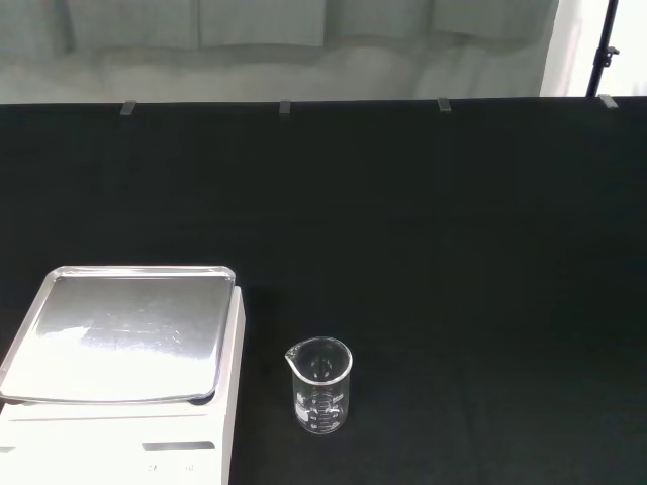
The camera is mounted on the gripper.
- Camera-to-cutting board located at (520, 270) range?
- I can't tell, because I don't see any cutting board.
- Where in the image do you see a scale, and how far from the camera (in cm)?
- (121, 354), 54.1 cm
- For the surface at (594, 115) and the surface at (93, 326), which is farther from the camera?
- The surface at (594, 115)
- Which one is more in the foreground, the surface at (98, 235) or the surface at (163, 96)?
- The surface at (98, 235)
